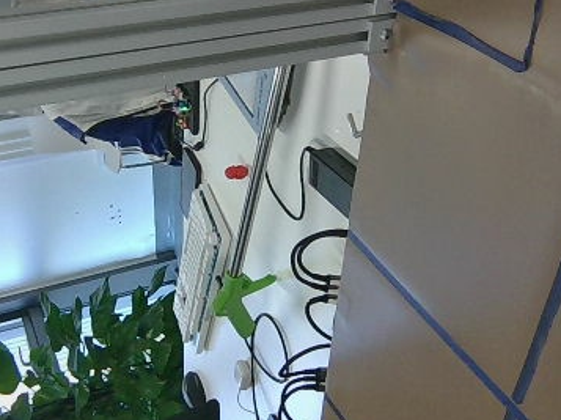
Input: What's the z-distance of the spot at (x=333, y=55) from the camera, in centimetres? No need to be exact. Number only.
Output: 57
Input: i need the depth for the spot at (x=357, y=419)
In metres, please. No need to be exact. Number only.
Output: 0.81
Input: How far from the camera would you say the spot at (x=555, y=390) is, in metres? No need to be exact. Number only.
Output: 0.52
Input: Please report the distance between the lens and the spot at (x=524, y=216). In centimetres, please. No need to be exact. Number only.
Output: 51
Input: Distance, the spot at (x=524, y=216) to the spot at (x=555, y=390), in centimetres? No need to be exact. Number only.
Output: 12
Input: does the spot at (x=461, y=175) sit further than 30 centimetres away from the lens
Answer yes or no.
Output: yes
